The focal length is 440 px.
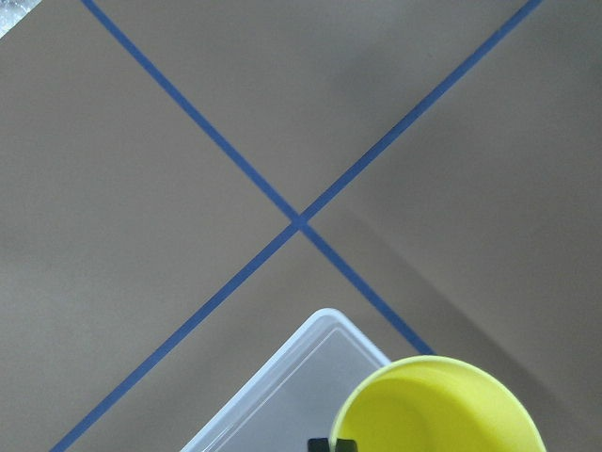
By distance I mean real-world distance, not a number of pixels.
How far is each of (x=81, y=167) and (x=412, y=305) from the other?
0.36 metres

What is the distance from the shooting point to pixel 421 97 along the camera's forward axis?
0.41 metres

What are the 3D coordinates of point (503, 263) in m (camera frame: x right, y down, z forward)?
(0.174, 0.030, 0.376)

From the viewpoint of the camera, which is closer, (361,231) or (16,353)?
(361,231)

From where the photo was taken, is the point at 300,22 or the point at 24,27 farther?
the point at 24,27

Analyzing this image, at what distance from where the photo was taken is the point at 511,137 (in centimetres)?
39.3

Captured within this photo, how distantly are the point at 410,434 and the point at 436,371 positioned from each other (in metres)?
0.05

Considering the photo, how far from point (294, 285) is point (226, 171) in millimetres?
130

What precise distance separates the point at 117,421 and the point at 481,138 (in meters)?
0.42

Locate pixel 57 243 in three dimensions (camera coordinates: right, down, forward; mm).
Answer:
(-245, 15, 440)

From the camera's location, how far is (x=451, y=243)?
1.263ft

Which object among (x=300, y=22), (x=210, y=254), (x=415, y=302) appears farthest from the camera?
(x=300, y=22)

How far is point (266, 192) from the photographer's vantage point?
41.8 cm

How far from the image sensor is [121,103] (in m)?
0.46

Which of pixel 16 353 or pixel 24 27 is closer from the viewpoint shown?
pixel 16 353

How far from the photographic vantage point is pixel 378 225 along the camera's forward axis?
15.63 inches

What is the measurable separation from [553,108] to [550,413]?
10.29 inches

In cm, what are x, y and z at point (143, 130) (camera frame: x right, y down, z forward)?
(-16.2, -10.1, 44.8)

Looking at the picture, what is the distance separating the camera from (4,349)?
0.43 meters

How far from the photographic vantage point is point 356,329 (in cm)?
38.2

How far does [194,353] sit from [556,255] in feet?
1.08

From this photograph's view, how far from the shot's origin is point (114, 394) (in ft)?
1.33

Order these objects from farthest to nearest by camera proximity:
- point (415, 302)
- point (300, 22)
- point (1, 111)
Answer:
point (1, 111), point (300, 22), point (415, 302)
